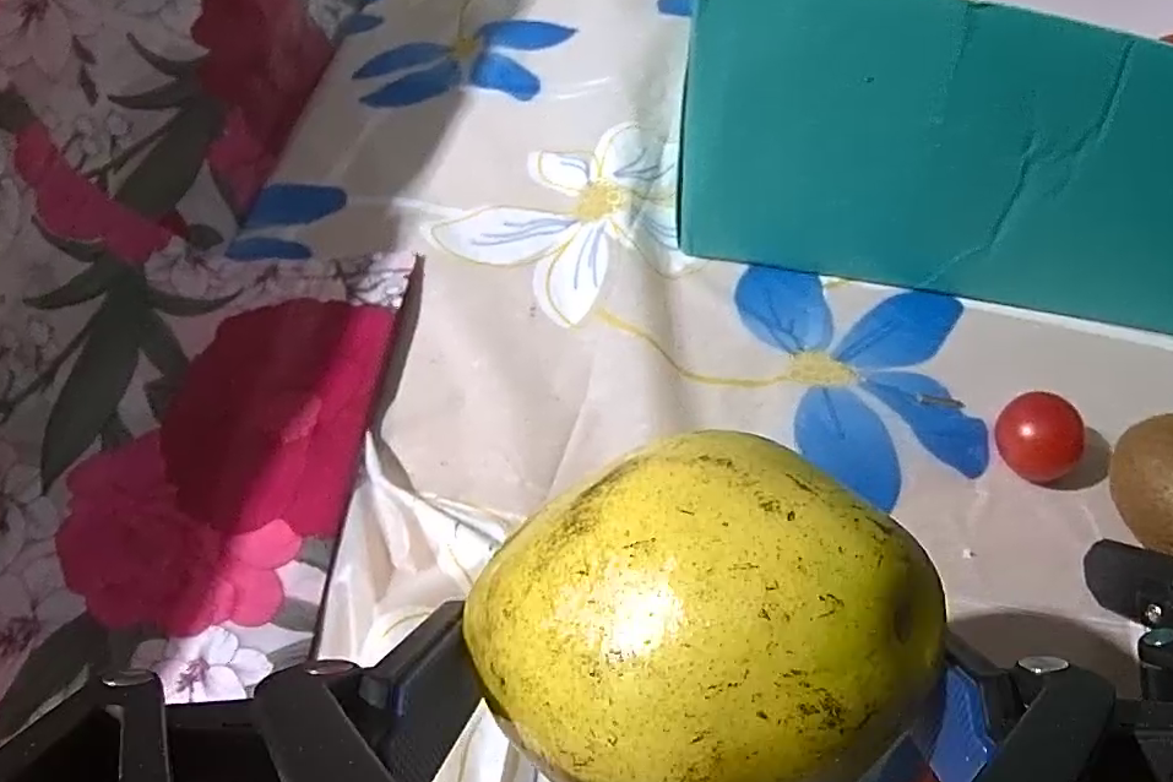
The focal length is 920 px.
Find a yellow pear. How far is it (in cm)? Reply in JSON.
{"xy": [709, 631], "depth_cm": 10.3}
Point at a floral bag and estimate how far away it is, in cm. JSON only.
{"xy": [14, 438], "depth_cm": 22.6}
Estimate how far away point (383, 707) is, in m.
0.103
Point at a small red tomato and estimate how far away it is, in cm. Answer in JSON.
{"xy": [1042, 433], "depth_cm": 24.5}
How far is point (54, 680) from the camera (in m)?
0.194
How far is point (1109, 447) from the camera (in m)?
0.265
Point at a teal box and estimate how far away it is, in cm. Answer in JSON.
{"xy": [933, 83], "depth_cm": 24.7}
